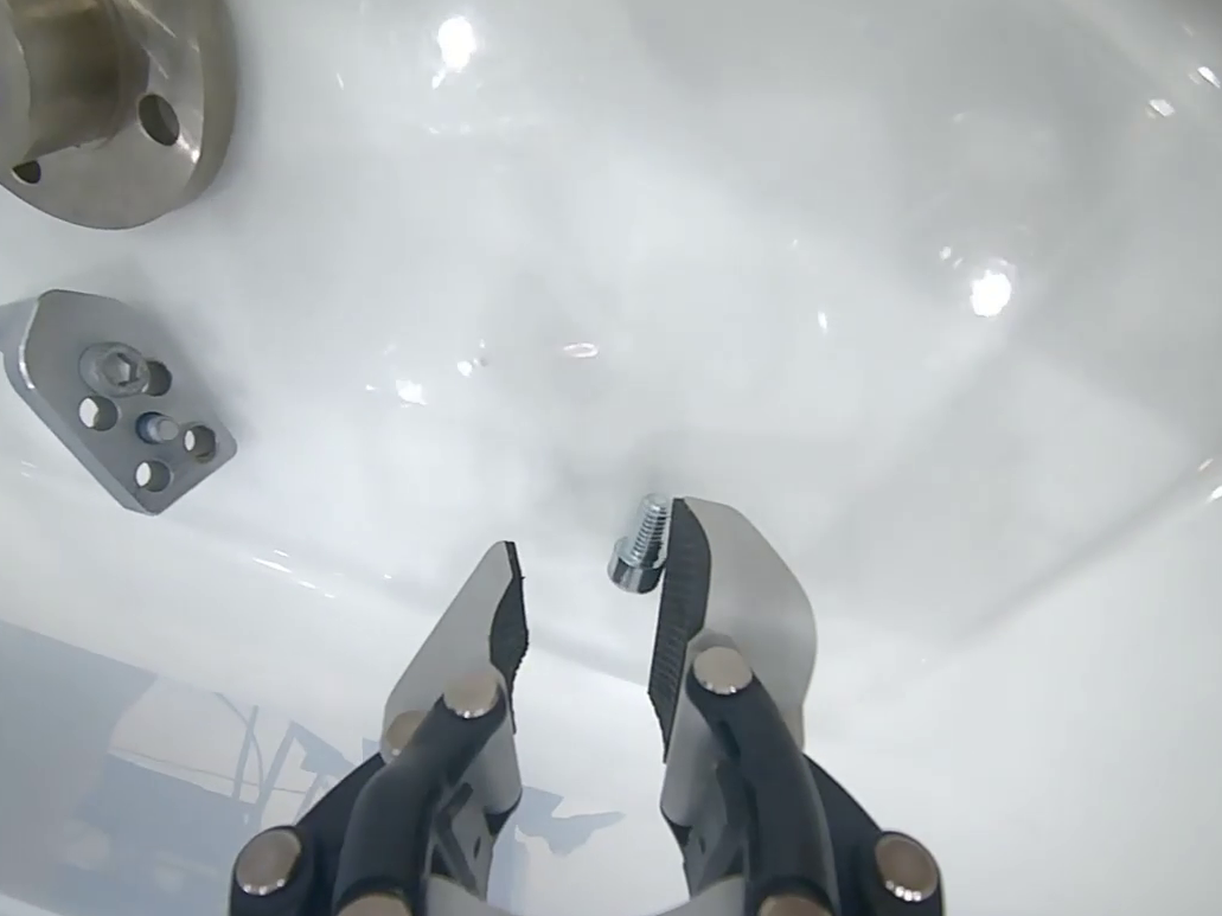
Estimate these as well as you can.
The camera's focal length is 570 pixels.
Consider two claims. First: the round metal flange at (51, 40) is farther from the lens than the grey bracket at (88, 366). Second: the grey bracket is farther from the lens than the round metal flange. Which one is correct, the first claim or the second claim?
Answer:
the second claim
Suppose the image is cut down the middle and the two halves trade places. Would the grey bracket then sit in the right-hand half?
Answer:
yes
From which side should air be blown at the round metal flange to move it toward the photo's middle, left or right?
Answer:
left
